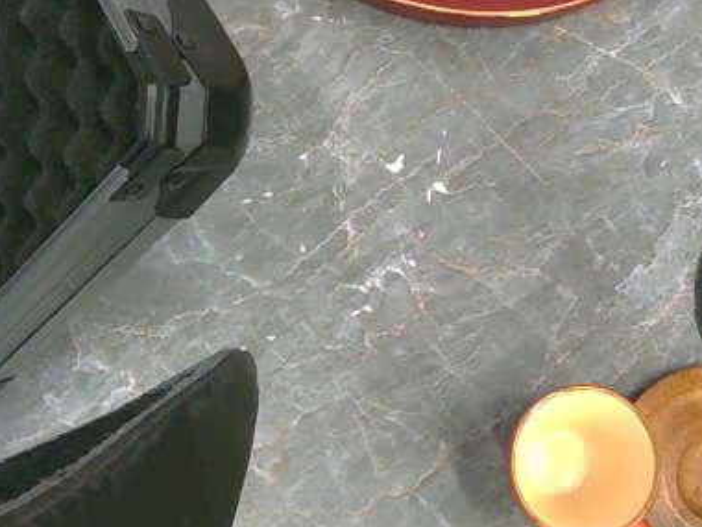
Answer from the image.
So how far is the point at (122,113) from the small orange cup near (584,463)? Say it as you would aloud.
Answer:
Twenty-two centimetres
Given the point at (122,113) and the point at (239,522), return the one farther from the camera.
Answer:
The point at (239,522)
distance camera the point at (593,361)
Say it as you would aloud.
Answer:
Thirty-eight centimetres
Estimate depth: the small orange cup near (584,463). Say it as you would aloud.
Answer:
Thirty-two centimetres
